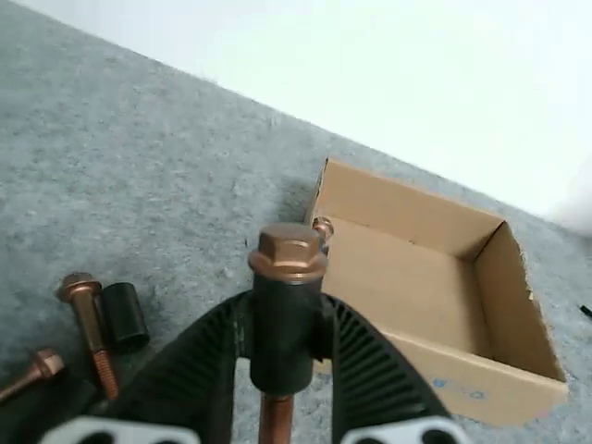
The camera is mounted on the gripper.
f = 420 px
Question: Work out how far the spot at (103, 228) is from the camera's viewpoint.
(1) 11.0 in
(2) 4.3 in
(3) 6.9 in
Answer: 1

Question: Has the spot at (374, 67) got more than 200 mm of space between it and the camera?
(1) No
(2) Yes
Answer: 2

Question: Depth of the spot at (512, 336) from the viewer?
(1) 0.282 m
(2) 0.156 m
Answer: 1

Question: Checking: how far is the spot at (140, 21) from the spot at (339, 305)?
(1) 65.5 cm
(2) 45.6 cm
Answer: 2

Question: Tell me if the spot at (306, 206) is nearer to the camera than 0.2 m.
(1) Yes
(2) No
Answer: 2

